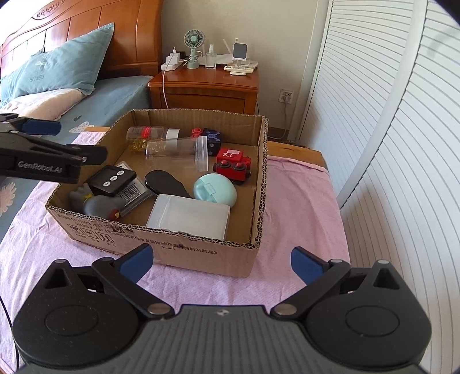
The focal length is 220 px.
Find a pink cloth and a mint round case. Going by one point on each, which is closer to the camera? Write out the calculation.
Pink cloth: at (299, 207), depth ~ 30.7 cm
Mint round case: at (215, 190), depth ~ 26.5 cm
Compare the depths: 26.5 < 30.7
Closer to the camera: mint round case
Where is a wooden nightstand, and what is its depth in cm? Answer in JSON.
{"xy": [207, 86], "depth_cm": 79.3}
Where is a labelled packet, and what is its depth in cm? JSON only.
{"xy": [134, 192], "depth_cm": 27.7}
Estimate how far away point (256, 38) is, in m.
0.918
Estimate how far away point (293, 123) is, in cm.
127.2
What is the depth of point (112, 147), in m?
0.322
